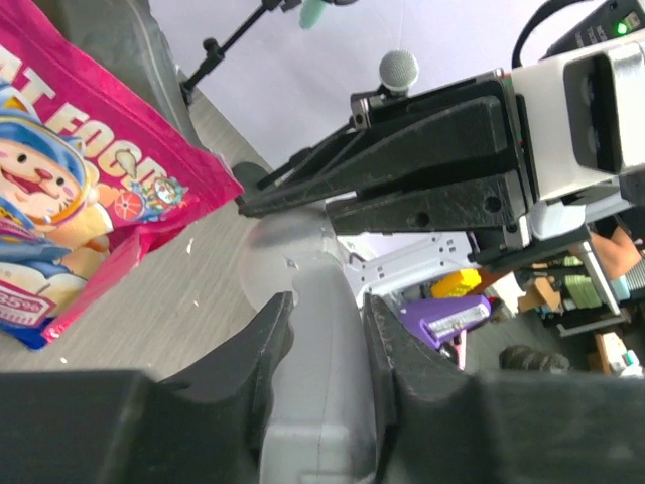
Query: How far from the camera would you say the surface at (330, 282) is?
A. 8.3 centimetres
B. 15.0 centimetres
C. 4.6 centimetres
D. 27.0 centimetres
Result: B
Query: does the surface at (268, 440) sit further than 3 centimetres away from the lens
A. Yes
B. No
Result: A
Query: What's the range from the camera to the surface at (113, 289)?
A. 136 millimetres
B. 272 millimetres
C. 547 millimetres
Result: C
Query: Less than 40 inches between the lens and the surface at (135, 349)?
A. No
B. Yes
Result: B
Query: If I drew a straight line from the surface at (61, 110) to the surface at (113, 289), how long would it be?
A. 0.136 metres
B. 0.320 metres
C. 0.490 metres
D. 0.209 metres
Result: B
